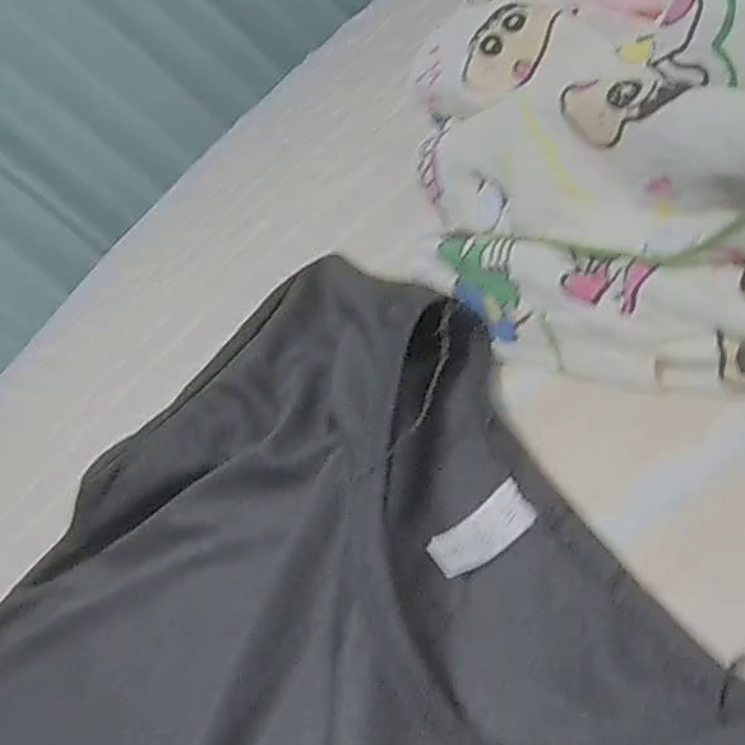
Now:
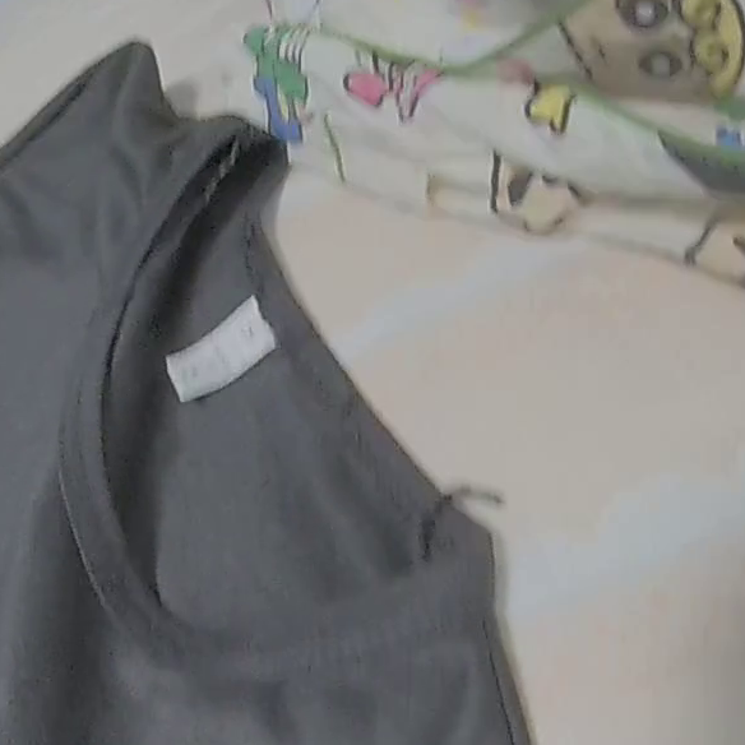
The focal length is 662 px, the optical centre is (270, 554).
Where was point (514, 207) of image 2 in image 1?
[744, 375]
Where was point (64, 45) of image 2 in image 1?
[226, 264]
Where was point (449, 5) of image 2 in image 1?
[642, 200]
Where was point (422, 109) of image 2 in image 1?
[642, 300]
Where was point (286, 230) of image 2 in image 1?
[524, 419]
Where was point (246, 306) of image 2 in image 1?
[504, 489]
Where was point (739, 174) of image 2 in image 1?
out of view
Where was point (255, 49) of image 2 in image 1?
[453, 260]
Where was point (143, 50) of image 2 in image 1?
[338, 265]
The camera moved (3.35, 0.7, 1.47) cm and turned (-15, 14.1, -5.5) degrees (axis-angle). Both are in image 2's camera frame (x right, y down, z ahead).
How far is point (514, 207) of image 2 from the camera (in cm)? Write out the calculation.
Match in image 1: (744, 375)
Lens distortion: too large to triangulate
Estimated depth: about 14.6 cm
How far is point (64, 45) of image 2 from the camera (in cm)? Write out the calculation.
Match in image 1: (226, 264)
Lens distortion: too large to triangulate
Estimated depth: about 42.8 cm
